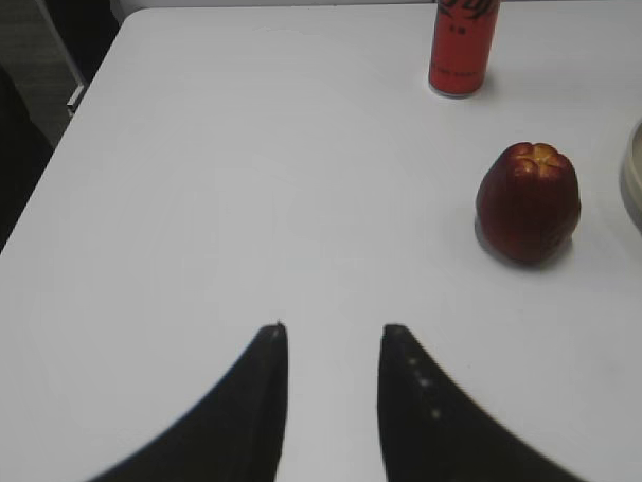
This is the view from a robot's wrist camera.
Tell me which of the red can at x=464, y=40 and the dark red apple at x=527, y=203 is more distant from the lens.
the red can
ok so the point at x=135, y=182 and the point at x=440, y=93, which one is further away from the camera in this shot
the point at x=440, y=93
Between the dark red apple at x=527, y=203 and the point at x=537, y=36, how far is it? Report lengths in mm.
315mm
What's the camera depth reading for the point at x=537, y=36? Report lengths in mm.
565mm
